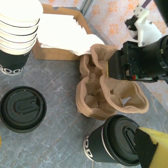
required lateral move for the stacked lidless cups seen at [15, 31] ... Left.
the stacked lidless cups seen at [15, 31] approach depth from fingertips ... 17.8 centimetres.
Tool tip up/down in camera frame to the stacked lidless cups seen at [15, 31] ... Up.
